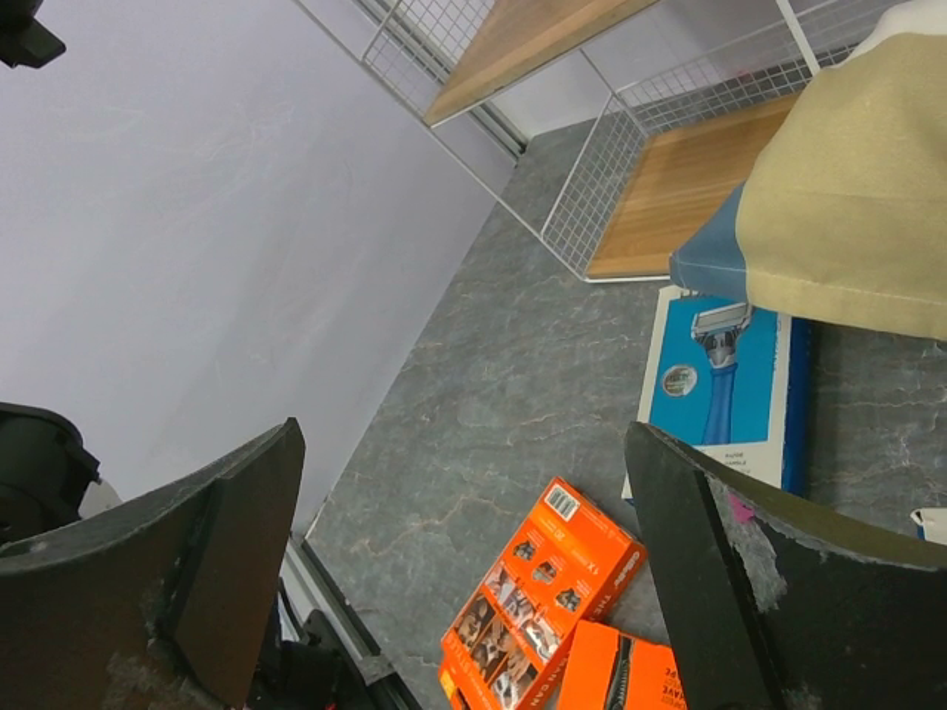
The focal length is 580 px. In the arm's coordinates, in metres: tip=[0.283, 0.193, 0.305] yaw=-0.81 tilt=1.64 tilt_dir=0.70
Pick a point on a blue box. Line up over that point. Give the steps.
Blue box: at (725, 388)
Where the gripper would land: (856, 687)
Gap right in the picture ≈ 0.008 m, after correcting for the viewing angle (in raw pixels, the point is left of the landing spot)
Gap up in the picture ≈ 0.180 m
Picture right, in the arm's axes = (cos(yaw), sin(yaw)) = (cos(-0.81), sin(-0.81)) = (0.689, -0.724)
Picture up, in the arm's axes = (-sin(yaw), cos(yaw)) = (0.724, 0.689)
Move = gap right × picture right + gap up × picture up = 0.008 × (0.689, -0.724) + 0.180 × (0.724, 0.689) = (0.136, 0.118) m
Target = tip + move = (0.283, 0.193) + (0.136, 0.118) = (0.419, 0.311) m
Distance to move = √(0.136² + 0.118²) = 0.180 m
Lined up already (within 0.02 m)? 0.180 ≥ 0.02, so no
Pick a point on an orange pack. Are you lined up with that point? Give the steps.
Orange pack: at (570, 561)
Where the gripper would land: (856, 687)
Gap right in the picture ≈ -0.147 m
Gap up in the picture ≈ 0.111 m
Picture right, in the arm's axes = (cos(yaw), sin(yaw)) = (cos(-0.81), sin(-0.81)) = (0.689, -0.724)
Picture up, in the arm's axes = (-sin(yaw), cos(yaw)) = (0.724, 0.689)
Move = gap right × picture right + gap up × picture up = -0.147 × (0.689, -0.724) + 0.111 × (0.724, 0.689) = (-0.021, 0.183) m
Target = tip + move = (0.283, 0.193) + (-0.021, 0.183) = (0.262, 0.376) m
Distance to move = √((-0.021)² + 0.183²) = 0.184 m
Lined up (within 0.02 m)? 0.184 ≥ 0.02, so no
